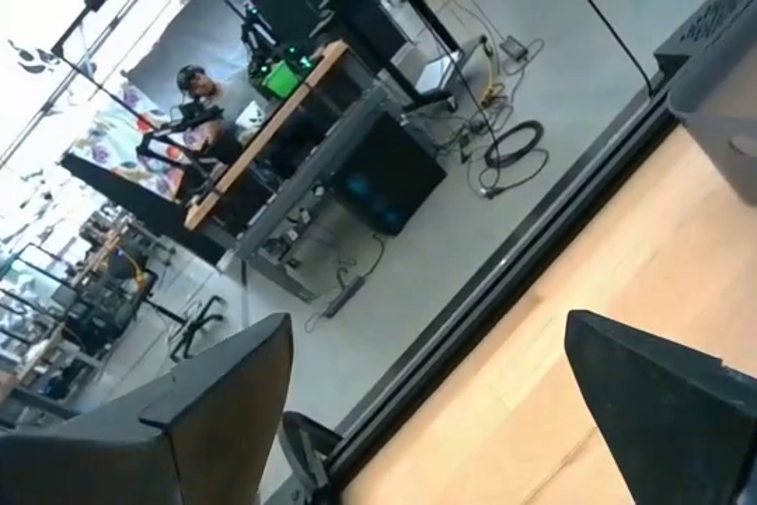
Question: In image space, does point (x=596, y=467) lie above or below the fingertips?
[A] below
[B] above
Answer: A

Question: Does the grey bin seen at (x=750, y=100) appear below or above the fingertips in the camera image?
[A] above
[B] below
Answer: A

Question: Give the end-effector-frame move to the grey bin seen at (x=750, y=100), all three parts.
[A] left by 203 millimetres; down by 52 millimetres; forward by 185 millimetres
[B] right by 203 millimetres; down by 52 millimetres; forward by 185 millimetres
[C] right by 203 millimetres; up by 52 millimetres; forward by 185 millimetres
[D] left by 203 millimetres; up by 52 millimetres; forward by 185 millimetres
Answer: C

